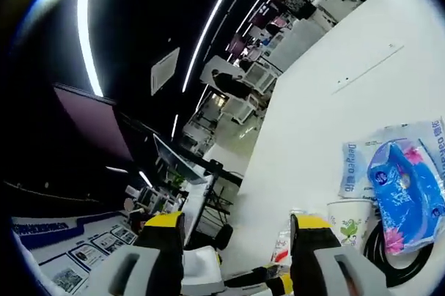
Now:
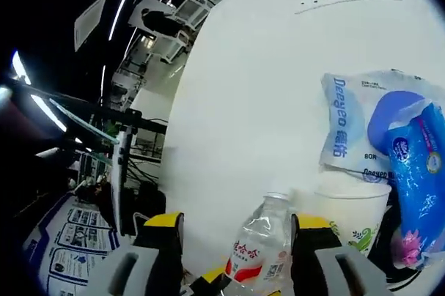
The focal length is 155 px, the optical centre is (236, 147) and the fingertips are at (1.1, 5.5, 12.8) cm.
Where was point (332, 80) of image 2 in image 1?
[347, 146]
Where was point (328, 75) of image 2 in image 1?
[345, 144]
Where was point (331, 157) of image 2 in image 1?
[343, 192]
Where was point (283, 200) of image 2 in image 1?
[301, 213]
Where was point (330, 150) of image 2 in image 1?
[343, 188]
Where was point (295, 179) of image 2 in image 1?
[320, 208]
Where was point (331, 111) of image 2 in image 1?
[344, 165]
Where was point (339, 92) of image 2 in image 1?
[351, 153]
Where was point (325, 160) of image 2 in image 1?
[339, 194]
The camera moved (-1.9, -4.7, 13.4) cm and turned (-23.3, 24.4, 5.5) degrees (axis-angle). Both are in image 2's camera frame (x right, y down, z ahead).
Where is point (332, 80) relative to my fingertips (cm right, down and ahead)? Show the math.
In image 1: (347, 146)
Lens distortion: too large to triangulate
Depth by eye ≈ 13.6 cm
Right of the camera ≈ 10.6 cm
Down from the camera ≈ -7.4 cm
Offset = (right, down, depth) - fingertips = (10.6, -7.4, 13.6) - (1.1, 5.5, 12.8) = (9.5, -12.9, 0.8) cm
Would the fingertips close on that exact spot? no
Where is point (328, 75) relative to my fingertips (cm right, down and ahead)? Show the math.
In image 1: (345, 144)
Lens distortion: too large to triangulate
Depth by eye ≈ 13.7 cm
Right of the camera ≈ 10.2 cm
Down from the camera ≈ -8.0 cm
Offset = (right, down, depth) - fingertips = (10.2, -8.0, 13.7) - (1.1, 5.5, 12.8) = (9.1, -13.5, 0.9) cm
Would the fingertips close on that exact spot? no
